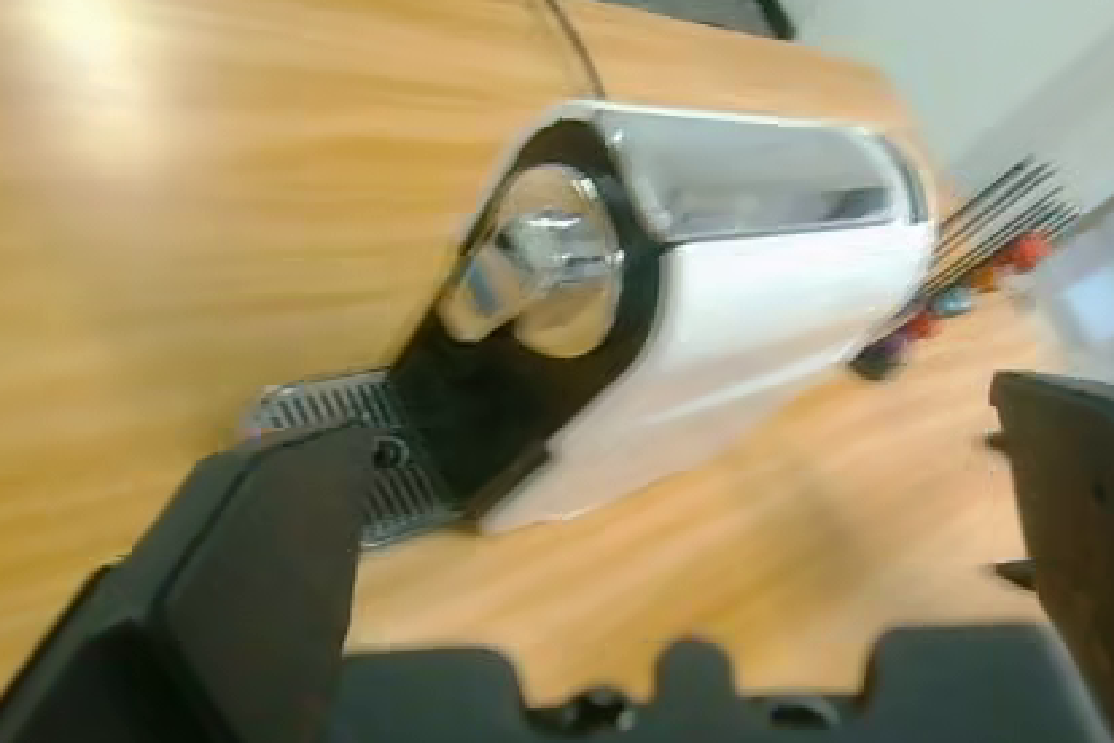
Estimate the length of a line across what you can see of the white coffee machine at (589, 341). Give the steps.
Real span ≈ 26.0 cm
Opposite edges: (384, 543), (813, 124)
Span in pixels = √((813 - 384)² + (543 - 124)²) = 600 px
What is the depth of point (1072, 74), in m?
2.084
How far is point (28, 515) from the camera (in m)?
0.299
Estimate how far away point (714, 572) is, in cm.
50.5
